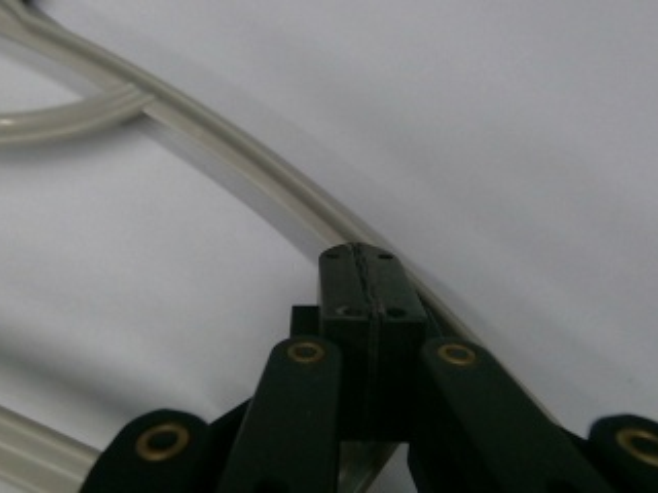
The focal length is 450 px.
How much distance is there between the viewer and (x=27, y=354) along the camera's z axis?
0.417 ft

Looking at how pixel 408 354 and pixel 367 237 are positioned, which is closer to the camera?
pixel 408 354

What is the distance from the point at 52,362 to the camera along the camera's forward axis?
0.13 metres

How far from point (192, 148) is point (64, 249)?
0.165 ft

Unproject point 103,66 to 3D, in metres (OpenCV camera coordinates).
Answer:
(-0.071, -0.056, 0.136)

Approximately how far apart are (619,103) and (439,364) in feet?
0.40

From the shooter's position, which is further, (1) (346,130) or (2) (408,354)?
(1) (346,130)

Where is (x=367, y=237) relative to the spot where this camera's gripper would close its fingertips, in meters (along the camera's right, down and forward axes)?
(0.007, -0.009, 0.019)

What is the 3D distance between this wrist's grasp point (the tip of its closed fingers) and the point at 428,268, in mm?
35

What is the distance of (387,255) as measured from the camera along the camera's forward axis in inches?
3.84

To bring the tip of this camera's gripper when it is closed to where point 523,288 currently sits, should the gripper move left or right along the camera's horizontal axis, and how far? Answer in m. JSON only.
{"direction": "right", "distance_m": 0.053}

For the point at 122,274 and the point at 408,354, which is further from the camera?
the point at 122,274

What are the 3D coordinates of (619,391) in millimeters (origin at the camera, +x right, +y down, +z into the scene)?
(82, 41, 129)

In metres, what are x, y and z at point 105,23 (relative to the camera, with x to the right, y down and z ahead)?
(-0.071, -0.071, 0.139)

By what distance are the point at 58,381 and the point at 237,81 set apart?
0.345 feet

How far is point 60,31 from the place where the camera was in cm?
13.9

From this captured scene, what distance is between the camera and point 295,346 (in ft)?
0.23

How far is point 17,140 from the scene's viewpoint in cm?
12.4

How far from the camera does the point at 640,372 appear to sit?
5.06 inches

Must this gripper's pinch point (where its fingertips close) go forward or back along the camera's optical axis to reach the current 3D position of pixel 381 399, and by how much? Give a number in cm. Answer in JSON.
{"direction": "back", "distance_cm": 3.7}

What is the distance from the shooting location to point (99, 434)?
11.3 centimetres

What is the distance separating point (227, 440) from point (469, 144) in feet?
0.37

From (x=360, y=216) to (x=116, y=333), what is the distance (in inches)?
3.16

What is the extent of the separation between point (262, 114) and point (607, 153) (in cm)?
10.6

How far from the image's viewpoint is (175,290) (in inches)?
5.21
